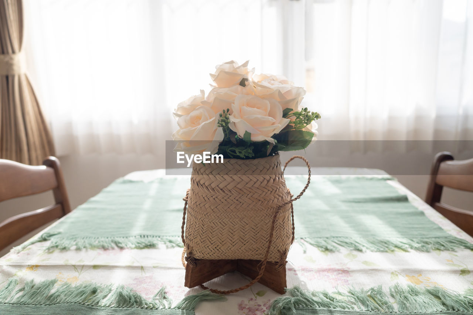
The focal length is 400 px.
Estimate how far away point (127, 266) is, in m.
0.841
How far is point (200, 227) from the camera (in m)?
0.733
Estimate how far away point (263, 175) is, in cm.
71.2
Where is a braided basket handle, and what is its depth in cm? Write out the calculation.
Location: (270, 232)
Edge pixels: (200, 284), (309, 178)
Apparent span = √((309 - 200)² + (284 - 178)²) = 152 px
Physical span ≈ 27.4 cm
Depth = focal length · physical span / apparent span = 400 · 27.4 / 152 = 72.1 cm
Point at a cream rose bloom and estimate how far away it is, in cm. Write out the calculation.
Location: (257, 117)
Edge pixels: (233, 112), (286, 124)
Apparent span = √((286 - 233)² + (124 - 112)²) = 54 px
Physical span ≈ 9.0 cm
Depth = focal length · physical span / apparent span = 400 · 9.0 / 54 = 66.7 cm
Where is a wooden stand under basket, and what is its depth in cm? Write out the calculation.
Location: (234, 264)
Edge pixels: (185, 269), (285, 275)
Apparent span = √((285 - 185)² + (275 - 269)²) = 100 px
Physical span ≈ 18.7 cm
Depth = focal length · physical span / apparent span = 400 · 18.7 / 100 = 74.8 cm
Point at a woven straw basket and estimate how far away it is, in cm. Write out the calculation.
Location: (239, 212)
Edge pixels: (182, 234), (308, 184)
Apparent span = √((308 - 182)² + (234 - 184)²) = 136 px
Physical span ≈ 24.4 cm
Depth = focal length · physical span / apparent span = 400 · 24.4 / 136 = 71.8 cm
